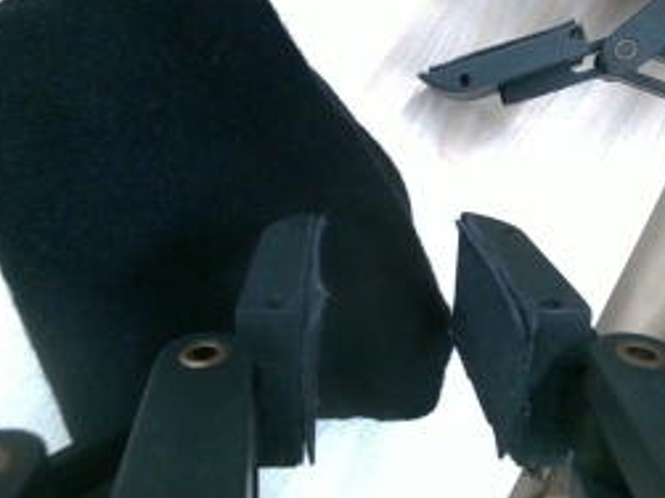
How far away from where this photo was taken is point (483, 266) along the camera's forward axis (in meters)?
0.084

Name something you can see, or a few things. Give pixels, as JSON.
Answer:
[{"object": "black knitted fabric sock", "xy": [170, 160]}]

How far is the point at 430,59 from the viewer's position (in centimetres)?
16.2

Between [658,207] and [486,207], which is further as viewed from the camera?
[658,207]

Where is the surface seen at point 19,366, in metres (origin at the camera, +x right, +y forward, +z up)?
(-0.067, 0.123, -0.025)

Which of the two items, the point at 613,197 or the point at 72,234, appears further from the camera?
the point at 613,197

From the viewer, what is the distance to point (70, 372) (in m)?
0.090

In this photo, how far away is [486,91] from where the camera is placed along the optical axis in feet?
0.485

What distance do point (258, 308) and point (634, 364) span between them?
45 mm

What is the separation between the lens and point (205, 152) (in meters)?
0.084

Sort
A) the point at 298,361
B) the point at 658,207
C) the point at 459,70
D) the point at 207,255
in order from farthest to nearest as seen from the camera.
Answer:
the point at 658,207
the point at 459,70
the point at 207,255
the point at 298,361

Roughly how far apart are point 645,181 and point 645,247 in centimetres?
11.7

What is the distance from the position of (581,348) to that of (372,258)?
0.038m

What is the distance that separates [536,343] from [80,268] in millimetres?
64

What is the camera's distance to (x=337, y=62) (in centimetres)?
15.2

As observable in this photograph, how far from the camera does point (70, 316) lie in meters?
0.087

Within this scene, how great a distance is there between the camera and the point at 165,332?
3.56 inches

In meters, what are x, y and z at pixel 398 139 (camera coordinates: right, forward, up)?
(0.018, 0.158, 0.030)
